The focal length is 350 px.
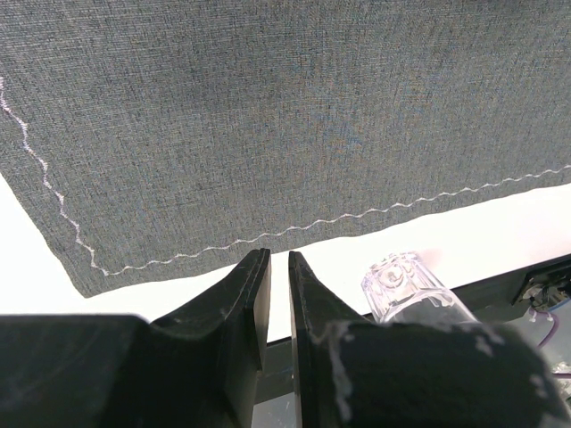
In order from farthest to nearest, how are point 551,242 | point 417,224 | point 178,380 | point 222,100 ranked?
point 551,242, point 417,224, point 222,100, point 178,380

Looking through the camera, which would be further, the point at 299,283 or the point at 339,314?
the point at 299,283

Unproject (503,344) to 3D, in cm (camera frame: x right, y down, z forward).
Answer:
(2.0, 1.2, 3.2)

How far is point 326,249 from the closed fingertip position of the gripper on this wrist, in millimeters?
159

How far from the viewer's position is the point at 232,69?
7.41 inches

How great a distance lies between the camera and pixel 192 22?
0.554 ft

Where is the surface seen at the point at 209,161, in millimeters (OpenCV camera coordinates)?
(-51, -35, 220)

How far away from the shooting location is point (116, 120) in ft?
0.618

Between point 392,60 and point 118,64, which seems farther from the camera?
point 392,60

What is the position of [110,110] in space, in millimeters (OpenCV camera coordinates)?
(-95, -57, 184)

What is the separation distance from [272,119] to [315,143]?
3.6cm

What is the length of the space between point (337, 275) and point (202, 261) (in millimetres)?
131

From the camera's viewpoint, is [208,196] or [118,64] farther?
[208,196]

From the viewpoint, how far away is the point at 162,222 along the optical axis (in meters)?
0.239

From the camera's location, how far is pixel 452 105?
0.797ft

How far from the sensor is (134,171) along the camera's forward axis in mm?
210

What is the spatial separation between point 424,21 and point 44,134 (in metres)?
0.219

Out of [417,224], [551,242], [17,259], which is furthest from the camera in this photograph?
[551,242]

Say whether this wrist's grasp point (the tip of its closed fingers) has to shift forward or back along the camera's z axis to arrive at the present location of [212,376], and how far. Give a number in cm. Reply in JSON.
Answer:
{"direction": "back", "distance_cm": 9.5}

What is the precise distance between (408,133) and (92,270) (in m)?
0.245

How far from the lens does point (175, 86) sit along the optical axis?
186 mm

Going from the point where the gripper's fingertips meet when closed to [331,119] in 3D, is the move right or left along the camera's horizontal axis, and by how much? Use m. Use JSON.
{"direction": "right", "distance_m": 0.031}

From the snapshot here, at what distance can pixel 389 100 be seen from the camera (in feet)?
0.744

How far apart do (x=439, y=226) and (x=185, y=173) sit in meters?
0.238

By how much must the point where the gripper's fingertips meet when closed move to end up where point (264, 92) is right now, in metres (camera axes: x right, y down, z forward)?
(-0.010, -0.088, 0.051)

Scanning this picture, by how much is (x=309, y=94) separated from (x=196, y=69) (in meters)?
0.066

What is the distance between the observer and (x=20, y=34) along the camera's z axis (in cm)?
15.4
